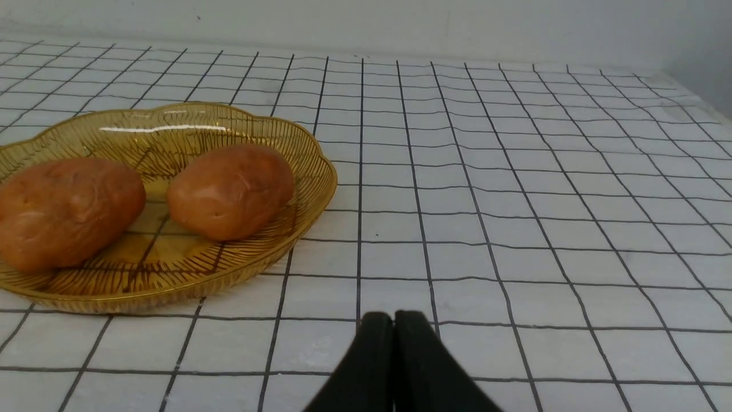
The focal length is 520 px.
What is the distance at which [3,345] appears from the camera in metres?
0.286

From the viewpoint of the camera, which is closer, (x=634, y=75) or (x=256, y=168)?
(x=256, y=168)

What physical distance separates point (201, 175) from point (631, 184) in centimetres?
36.6

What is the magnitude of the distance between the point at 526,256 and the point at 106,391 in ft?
0.905

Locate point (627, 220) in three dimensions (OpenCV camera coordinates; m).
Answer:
(0.202, 0.004, 0.420)

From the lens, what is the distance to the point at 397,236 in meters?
0.388

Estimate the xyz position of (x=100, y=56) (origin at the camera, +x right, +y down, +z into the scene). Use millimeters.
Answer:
(-356, -205, 670)

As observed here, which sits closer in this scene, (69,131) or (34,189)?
(34,189)

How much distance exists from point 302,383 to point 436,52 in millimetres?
572

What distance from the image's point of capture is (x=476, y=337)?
0.308 m

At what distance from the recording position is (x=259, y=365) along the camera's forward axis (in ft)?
0.933

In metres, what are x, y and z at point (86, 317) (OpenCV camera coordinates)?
(-0.171, 0.060, 0.306)

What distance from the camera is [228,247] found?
36.5cm

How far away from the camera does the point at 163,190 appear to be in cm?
42.0

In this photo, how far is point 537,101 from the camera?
24.35 inches

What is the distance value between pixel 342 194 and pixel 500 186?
13.9 cm

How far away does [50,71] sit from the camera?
621mm

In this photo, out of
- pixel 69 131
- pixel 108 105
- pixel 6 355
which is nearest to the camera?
pixel 6 355

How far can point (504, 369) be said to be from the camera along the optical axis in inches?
11.45

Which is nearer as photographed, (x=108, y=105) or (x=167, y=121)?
(x=167, y=121)

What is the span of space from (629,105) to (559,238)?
0.316 metres

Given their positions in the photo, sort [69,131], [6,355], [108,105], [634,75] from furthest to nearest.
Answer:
[634,75]
[108,105]
[69,131]
[6,355]

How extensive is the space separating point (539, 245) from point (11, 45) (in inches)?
28.43
